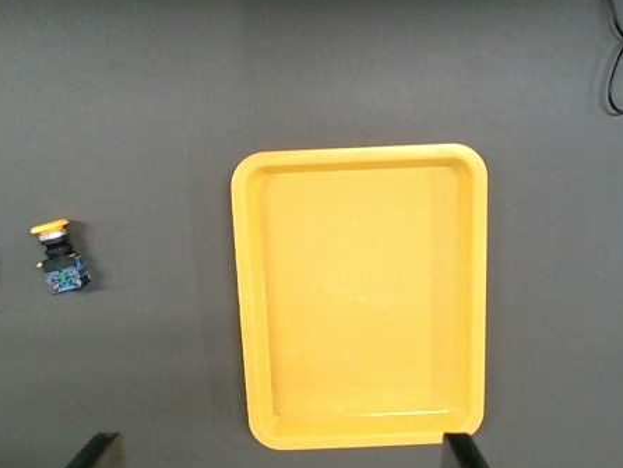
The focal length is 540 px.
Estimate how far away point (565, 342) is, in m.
0.62
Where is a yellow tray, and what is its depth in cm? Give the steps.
Location: (361, 157)
Endpoints: (357, 149), (370, 446)
Size in pixels = sqrt((370 - 357)**2 + (446 - 149)**2) = 297 px
Actual size ~ 33.4 cm
Distance from the camera = focal length * actual size / size in pixels = 540 * 33.4 / 297 = 60.7 cm
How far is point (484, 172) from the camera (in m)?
0.55
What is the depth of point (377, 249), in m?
0.60
